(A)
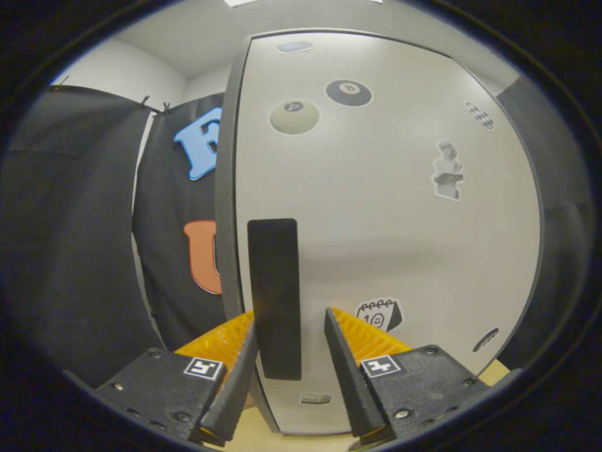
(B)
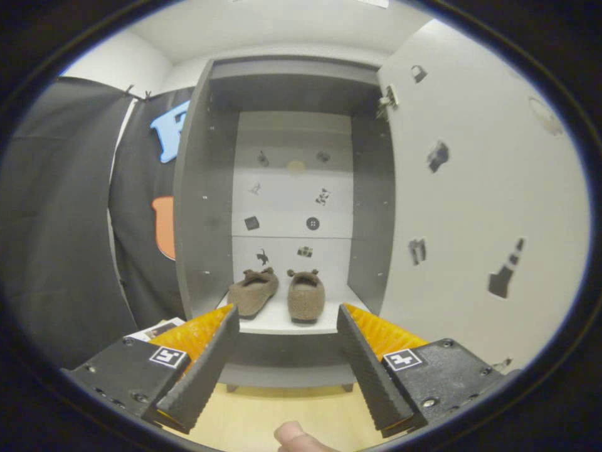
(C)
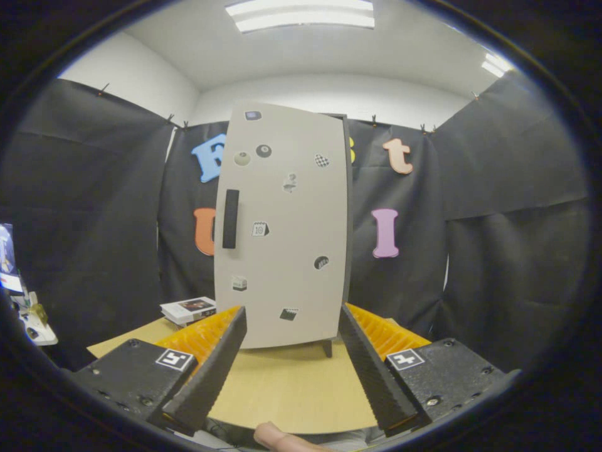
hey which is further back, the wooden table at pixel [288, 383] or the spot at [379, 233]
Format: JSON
{"estimate": "spot at [379, 233]"}
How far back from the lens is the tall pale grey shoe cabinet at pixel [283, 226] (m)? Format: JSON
{"estimate_m": 0.499}
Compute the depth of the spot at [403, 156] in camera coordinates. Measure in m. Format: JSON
{"estimate_m": 1.164}
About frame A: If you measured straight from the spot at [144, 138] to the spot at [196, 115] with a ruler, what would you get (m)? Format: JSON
{"estimate_m": 0.349}
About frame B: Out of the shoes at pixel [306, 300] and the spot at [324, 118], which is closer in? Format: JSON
{"estimate": "shoes at pixel [306, 300]"}
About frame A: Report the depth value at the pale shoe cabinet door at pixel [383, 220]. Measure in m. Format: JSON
{"estimate_m": 0.151}
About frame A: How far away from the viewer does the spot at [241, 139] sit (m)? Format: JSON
{"estimate_m": 0.160}
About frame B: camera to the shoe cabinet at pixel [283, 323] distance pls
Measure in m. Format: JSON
{"estimate_m": 0.374}
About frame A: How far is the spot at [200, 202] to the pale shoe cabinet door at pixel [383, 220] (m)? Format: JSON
{"estimate_m": 0.900}
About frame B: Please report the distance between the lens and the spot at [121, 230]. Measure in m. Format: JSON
{"estimate_m": 0.690}
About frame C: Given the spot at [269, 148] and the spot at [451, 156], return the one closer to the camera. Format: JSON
{"estimate": "spot at [269, 148]"}
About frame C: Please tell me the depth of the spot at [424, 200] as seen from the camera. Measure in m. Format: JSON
{"estimate_m": 1.140}
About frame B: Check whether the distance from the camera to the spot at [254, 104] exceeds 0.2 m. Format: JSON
{"estimate": true}
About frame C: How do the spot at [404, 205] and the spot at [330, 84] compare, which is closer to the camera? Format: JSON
{"estimate": "spot at [404, 205]"}
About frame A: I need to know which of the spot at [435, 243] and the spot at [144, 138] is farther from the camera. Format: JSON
{"estimate": "spot at [144, 138]"}
